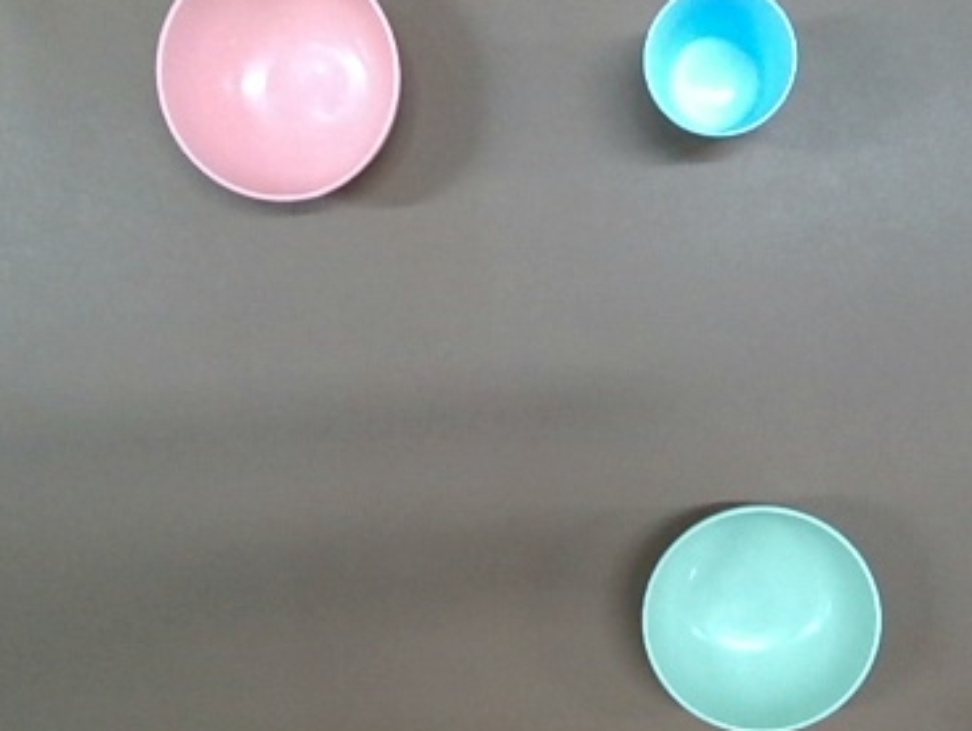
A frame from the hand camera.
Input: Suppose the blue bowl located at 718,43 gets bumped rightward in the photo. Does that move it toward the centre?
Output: no
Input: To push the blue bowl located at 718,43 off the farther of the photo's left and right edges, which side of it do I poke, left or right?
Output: right
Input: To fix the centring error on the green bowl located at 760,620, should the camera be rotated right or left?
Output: right
